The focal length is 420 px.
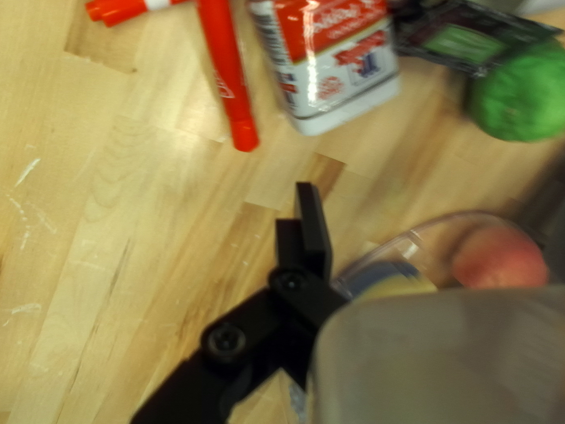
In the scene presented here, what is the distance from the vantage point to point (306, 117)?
24.7 cm

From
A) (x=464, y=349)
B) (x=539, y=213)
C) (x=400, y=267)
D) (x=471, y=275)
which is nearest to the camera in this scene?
(x=464, y=349)

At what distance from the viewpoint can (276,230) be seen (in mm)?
127

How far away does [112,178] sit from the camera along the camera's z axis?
0.854 ft

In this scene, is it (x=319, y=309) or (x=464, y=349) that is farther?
(x=319, y=309)

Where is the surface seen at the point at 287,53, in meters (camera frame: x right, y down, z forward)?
(0.002, -0.084, 0.221)

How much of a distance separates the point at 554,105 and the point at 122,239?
31.2cm

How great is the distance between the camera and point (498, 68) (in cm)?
29.4

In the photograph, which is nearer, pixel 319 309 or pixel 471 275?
pixel 319 309

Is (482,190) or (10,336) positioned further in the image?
(482,190)

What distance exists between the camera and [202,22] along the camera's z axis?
210 millimetres

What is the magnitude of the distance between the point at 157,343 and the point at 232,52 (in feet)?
0.841

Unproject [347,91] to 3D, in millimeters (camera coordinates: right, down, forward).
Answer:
(38, -70, 244)

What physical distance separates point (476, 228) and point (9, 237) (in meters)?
0.424

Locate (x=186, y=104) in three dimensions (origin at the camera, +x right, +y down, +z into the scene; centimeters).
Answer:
(-6.0, -6.7, 25.5)

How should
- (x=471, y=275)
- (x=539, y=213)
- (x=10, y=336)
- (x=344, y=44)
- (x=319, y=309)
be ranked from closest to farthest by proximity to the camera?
(x=319, y=309)
(x=344, y=44)
(x=10, y=336)
(x=471, y=275)
(x=539, y=213)

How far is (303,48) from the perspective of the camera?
0.221 meters

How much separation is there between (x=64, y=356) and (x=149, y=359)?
0.071 m

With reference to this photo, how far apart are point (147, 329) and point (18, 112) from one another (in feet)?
0.659

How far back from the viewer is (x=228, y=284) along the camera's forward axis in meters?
0.353

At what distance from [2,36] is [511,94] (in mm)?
316

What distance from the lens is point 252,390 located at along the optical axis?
9.9 cm

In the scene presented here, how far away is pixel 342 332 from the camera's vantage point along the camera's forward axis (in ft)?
0.241
